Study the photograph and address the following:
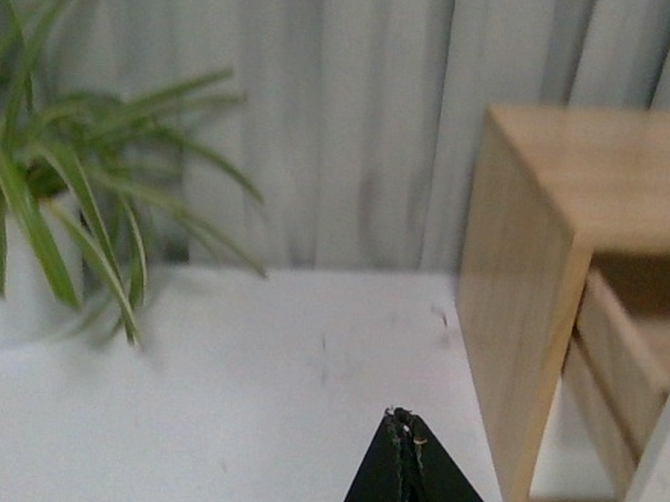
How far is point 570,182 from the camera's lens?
1.200 feet

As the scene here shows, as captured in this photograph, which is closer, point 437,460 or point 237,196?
point 437,460

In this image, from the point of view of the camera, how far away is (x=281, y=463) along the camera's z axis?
437mm

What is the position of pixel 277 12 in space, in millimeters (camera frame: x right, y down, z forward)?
(-53, -217, 567)

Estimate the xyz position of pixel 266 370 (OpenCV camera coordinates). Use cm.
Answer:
(-6.1, 10.5, 53.3)

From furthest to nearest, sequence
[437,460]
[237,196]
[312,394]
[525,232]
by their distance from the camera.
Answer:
[237,196]
[312,394]
[525,232]
[437,460]

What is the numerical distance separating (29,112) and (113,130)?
0.09m

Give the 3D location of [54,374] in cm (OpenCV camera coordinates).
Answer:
(-24.1, 10.6, 51.6)

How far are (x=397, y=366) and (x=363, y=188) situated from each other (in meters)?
0.20

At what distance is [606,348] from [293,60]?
1.355 ft

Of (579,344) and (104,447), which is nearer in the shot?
(579,344)

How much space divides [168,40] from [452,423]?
43.3cm

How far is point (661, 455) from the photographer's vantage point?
0.23m

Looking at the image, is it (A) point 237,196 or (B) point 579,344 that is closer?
(B) point 579,344

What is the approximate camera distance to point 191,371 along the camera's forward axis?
52.6cm

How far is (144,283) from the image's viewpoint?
61.4 centimetres

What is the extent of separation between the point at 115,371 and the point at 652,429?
16.83 inches

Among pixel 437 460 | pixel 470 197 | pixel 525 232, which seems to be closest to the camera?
pixel 437 460

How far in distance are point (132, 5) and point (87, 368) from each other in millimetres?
333

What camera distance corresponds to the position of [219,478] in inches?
16.62

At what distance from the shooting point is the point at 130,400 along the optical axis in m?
0.49

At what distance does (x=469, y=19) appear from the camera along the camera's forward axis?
0.54 m

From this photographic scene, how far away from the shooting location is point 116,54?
59.0cm
